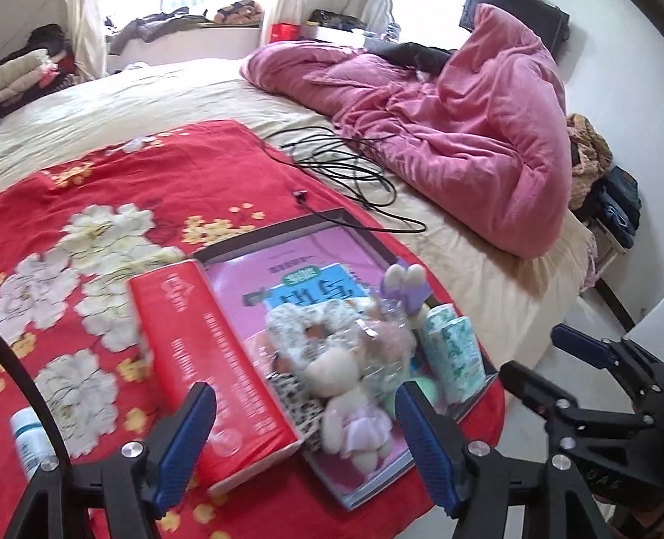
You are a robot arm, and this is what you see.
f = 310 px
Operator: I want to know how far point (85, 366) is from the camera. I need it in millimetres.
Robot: 224 millimetres
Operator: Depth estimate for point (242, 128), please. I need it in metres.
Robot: 0.64 metres
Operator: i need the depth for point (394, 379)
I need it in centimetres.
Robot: 23 centimetres
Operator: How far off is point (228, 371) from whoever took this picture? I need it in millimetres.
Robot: 193 millimetres
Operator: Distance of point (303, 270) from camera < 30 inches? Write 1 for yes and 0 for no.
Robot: 1
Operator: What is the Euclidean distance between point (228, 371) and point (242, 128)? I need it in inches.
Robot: 24 inches
